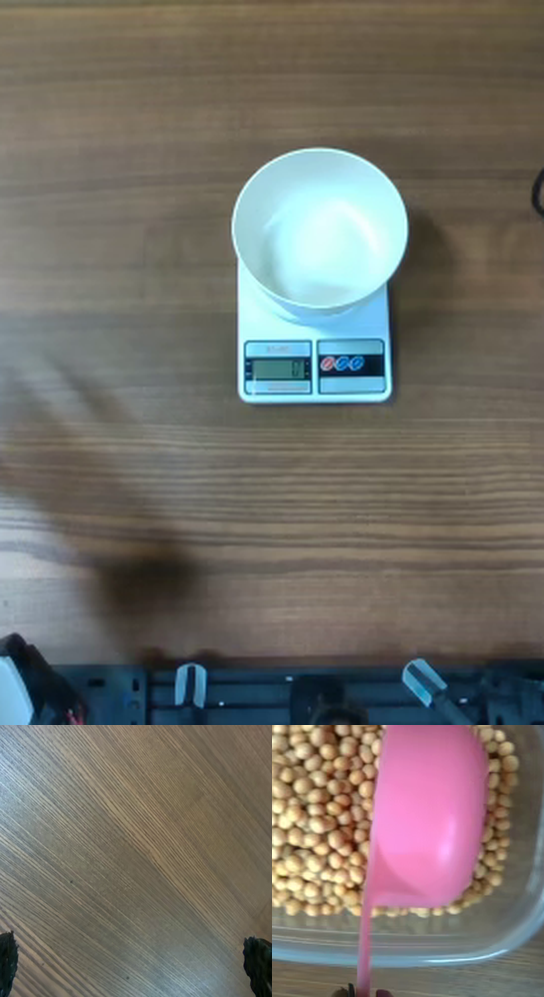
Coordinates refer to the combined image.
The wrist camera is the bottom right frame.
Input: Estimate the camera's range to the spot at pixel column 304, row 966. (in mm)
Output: 228 mm.
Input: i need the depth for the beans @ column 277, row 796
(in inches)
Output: 6.0 in.
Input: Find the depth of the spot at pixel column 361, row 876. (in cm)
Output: 17.1 cm.
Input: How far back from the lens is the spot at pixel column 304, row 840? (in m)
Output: 0.160 m.
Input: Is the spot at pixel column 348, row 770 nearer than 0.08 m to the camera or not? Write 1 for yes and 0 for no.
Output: 0
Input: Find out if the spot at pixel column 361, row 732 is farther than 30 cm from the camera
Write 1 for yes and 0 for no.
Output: 0
